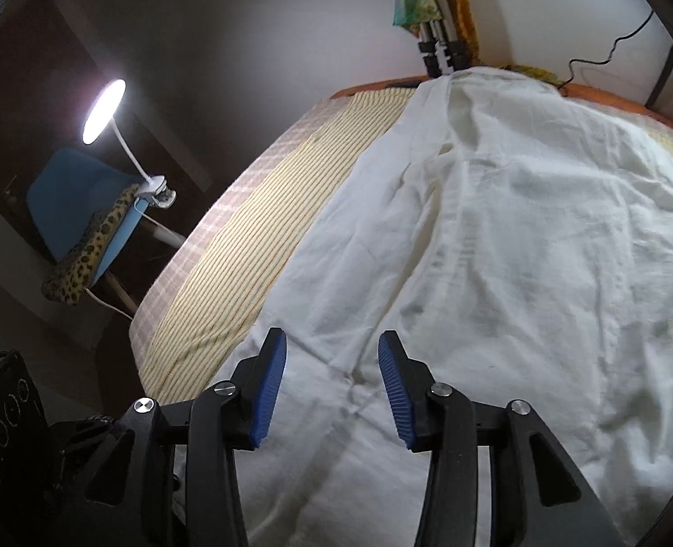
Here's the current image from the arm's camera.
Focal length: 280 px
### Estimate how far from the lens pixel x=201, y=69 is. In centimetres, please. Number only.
66.8

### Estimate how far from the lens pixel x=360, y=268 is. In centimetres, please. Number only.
19.4

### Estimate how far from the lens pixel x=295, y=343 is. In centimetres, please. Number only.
17.8

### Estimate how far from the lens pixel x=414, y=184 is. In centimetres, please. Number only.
20.8

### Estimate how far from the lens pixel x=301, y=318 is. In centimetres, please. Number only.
18.9

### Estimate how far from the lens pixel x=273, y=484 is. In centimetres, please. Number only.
12.1

